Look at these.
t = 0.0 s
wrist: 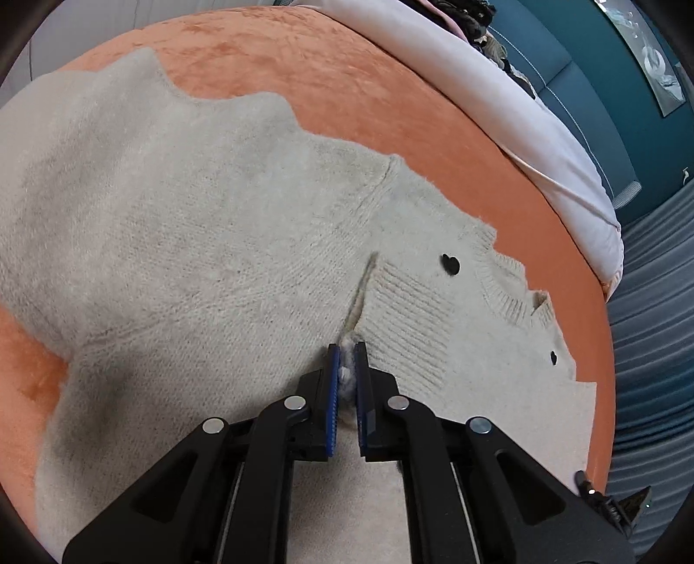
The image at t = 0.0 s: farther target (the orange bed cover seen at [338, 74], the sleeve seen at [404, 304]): the orange bed cover
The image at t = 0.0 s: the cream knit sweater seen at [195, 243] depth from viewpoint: 10.2 centimetres
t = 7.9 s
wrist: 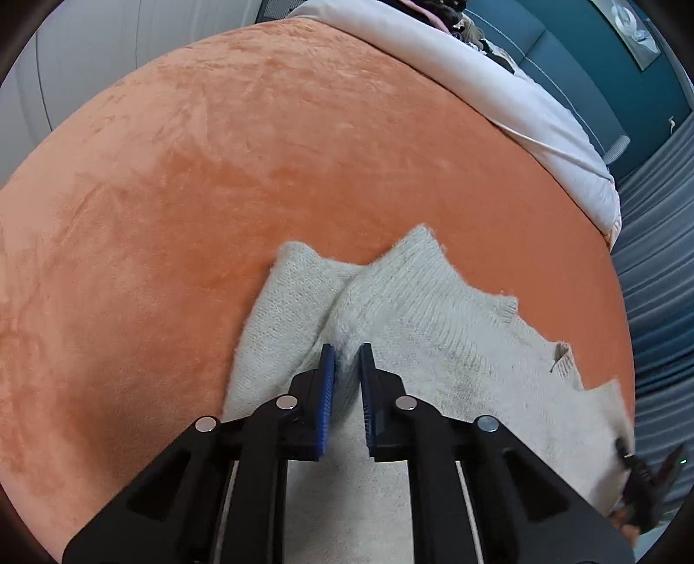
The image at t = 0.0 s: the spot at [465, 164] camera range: 32.3 centimetres
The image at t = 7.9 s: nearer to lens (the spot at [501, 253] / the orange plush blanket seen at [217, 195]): the orange plush blanket seen at [217, 195]
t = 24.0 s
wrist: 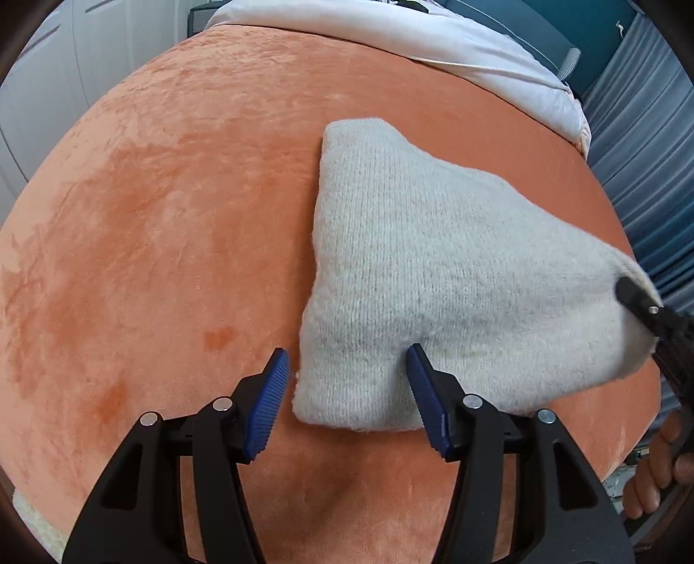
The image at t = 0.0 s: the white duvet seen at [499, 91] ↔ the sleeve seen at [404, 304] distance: 64.0 centimetres
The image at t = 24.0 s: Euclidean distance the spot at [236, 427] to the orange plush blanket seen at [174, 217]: 18.9 centimetres
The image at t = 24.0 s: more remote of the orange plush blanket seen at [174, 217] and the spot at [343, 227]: the orange plush blanket seen at [174, 217]
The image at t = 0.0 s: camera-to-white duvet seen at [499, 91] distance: 43.6 centimetres
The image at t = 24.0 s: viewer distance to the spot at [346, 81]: 37.2 centimetres
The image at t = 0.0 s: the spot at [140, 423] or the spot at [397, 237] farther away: the spot at [397, 237]
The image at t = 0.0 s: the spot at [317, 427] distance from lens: 6.9 centimetres
